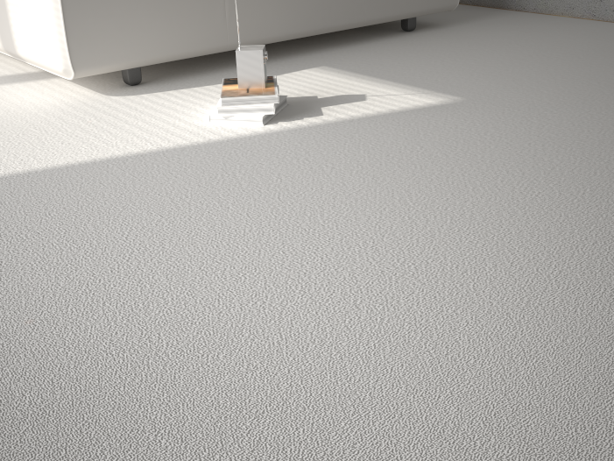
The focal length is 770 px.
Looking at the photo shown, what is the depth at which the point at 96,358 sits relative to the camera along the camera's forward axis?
1328mm

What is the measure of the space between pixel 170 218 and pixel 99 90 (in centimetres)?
138

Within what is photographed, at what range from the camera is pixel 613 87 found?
2760mm

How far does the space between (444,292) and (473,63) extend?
1.98 metres

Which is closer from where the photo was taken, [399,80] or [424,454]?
[424,454]

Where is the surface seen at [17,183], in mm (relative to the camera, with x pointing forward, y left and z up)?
(2117, 776, 128)

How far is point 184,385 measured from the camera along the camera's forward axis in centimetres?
125

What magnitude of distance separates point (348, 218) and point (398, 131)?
0.68m

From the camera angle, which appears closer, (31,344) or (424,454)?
(424,454)

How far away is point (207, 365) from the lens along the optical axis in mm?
1292

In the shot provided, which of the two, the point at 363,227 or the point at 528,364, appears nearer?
the point at 528,364

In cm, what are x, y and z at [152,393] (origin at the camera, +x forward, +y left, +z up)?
(123, 24, -25)

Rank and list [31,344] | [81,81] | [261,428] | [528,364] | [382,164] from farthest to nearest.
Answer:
[81,81] > [382,164] > [31,344] > [528,364] > [261,428]

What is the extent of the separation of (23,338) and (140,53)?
1.79 meters

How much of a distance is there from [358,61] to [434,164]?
135cm

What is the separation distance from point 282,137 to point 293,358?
1.20 metres

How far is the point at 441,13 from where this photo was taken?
175 inches

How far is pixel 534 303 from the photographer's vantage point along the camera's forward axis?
141 centimetres

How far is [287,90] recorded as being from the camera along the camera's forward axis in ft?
9.55

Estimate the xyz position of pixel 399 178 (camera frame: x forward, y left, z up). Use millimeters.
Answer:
(2016, -243, 137)

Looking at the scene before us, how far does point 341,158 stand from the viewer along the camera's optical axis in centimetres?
218

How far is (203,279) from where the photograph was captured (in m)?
1.56

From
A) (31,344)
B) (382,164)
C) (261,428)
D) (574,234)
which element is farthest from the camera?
(382,164)
